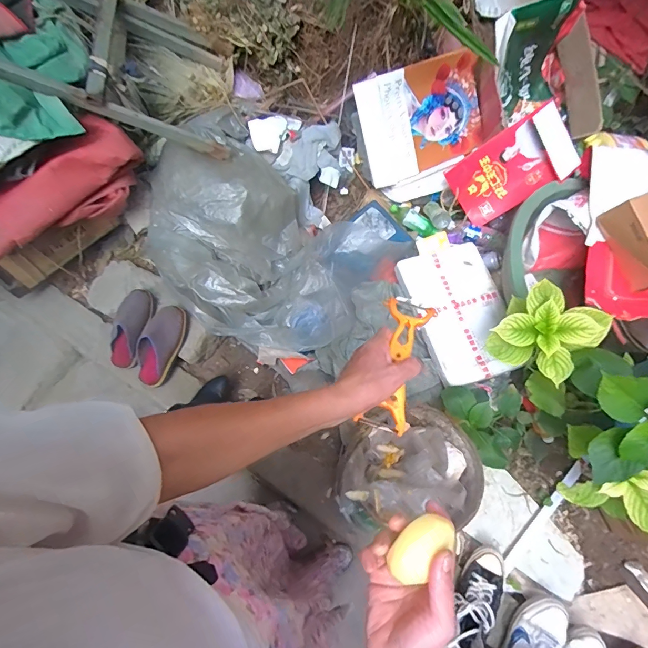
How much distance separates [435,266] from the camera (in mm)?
1295

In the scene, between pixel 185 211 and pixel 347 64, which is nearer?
pixel 185 211

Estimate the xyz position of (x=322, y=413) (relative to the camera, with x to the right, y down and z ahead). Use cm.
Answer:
(-0.1, 9.5, 42.1)

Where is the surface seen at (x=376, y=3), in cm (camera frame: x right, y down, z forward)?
(18.0, -109.1, 135.4)

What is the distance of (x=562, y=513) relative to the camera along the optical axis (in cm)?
114.1

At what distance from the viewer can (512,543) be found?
1079mm

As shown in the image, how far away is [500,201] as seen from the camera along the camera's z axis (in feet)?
4.36

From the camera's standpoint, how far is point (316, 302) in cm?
131.6

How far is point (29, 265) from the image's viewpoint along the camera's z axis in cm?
108.7

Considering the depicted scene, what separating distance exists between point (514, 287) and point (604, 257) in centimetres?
24.3

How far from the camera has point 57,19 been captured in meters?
1.06

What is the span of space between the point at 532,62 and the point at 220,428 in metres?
1.58

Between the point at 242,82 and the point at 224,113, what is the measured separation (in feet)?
0.63

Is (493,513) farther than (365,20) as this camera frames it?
No

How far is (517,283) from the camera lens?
124.2 centimetres

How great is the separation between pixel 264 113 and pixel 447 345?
1.01m

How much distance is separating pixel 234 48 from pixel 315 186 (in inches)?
19.90

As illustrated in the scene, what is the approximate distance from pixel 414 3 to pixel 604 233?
0.90 metres

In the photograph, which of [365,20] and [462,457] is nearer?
[462,457]

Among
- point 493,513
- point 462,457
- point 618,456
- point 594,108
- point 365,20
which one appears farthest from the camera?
point 365,20

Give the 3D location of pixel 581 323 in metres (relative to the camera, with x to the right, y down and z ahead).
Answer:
(0.584, -0.001, 0.900)

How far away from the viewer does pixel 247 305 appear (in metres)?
1.25

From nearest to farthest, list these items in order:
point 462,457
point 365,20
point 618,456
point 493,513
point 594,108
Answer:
point 618,456, point 462,457, point 493,513, point 594,108, point 365,20
